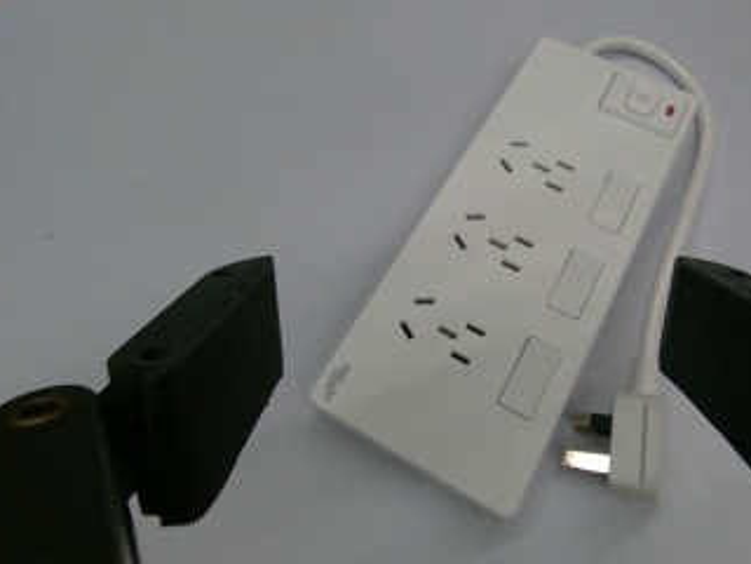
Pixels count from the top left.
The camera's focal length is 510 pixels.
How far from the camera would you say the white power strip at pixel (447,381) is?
Its depth is about 19.2cm.

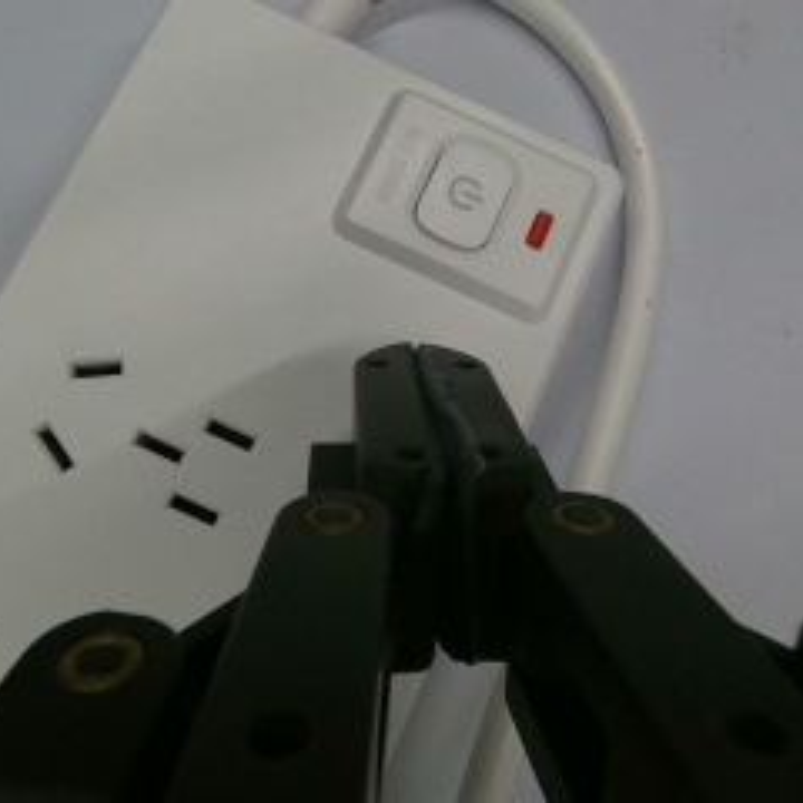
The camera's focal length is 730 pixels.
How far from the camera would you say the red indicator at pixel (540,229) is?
Its depth is about 11.9cm.

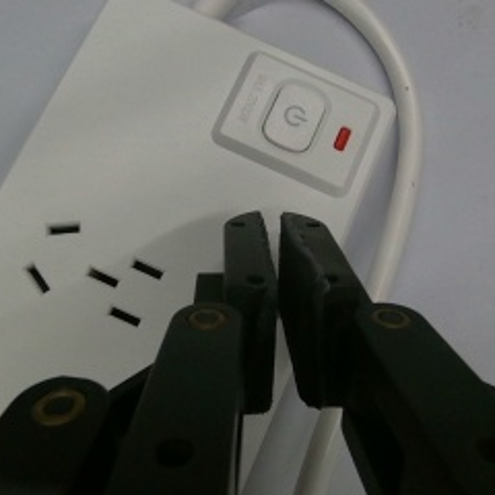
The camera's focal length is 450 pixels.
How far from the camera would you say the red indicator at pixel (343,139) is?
Its depth is about 11.6cm.

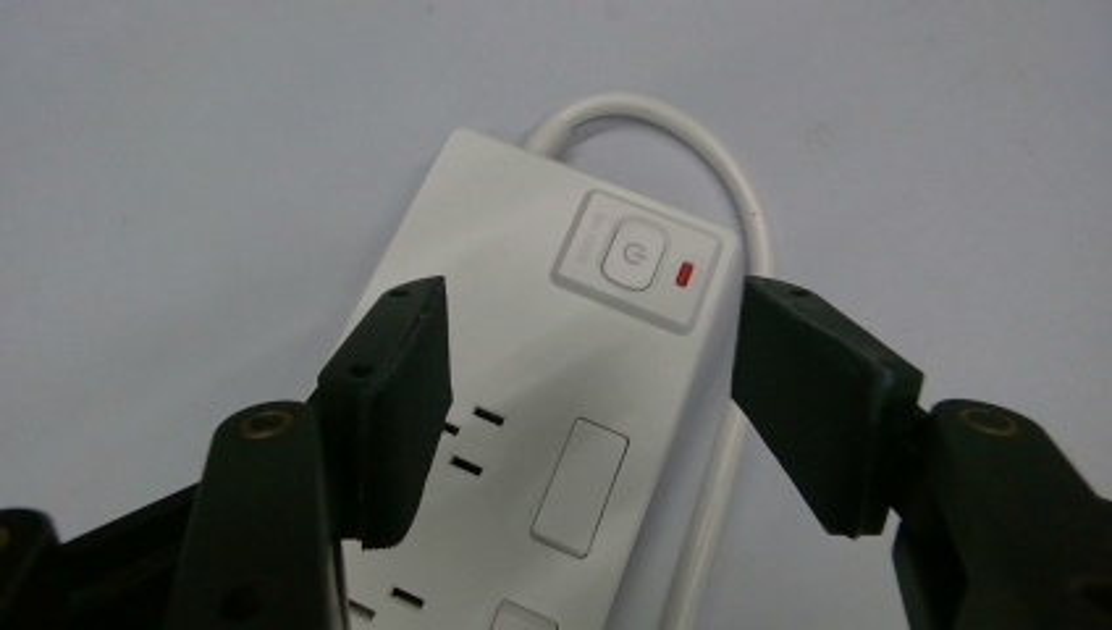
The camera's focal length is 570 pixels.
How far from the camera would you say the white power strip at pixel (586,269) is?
Its depth is about 14.5cm.

